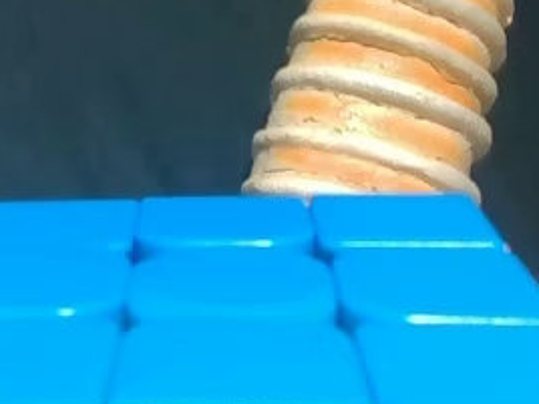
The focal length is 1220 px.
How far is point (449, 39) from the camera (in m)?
0.347
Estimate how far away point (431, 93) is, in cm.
33.8
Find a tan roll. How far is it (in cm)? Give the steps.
Location: (395, 55)
Endpoints: (292, 29), (497, 71)
Span in pixels = sqrt((497 - 292)**2 + (71 - 29)**2) = 209 px
Physical span ~ 6.2 cm
Depth = focal length * physical span / span in pixels = 1220 * 6.2 / 209 = 36.2 cm
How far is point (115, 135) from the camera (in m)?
0.359
